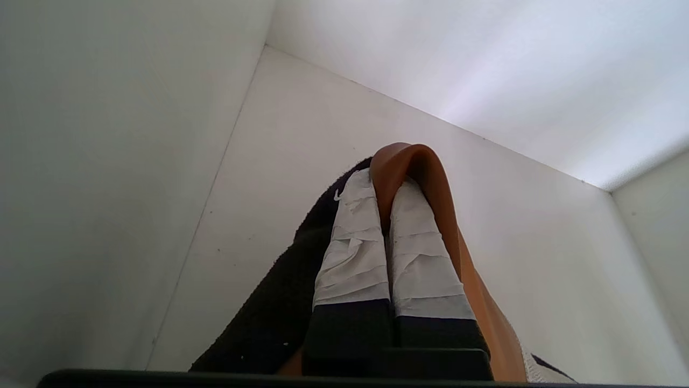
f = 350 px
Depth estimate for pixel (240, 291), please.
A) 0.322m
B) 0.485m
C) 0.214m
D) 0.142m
A
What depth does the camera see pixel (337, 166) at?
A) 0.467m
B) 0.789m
A
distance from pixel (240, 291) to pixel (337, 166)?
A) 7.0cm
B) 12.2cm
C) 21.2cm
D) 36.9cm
C
